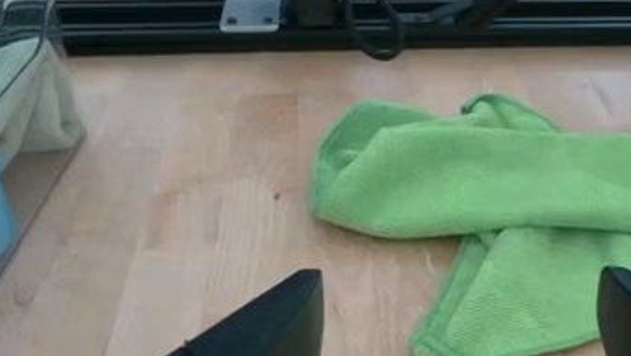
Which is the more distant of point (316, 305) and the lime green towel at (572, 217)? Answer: the lime green towel at (572, 217)
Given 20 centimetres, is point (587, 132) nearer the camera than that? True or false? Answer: false
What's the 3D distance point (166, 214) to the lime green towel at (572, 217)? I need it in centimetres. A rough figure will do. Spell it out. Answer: twenty-five centimetres
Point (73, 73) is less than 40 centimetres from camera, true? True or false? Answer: false
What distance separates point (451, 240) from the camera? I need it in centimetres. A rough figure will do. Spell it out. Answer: thirty-six centimetres
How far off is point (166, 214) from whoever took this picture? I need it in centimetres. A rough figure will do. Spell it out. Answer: forty centimetres
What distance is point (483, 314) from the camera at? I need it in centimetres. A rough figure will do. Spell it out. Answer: thirty-one centimetres
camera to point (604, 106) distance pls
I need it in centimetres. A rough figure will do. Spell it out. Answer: forty-six centimetres
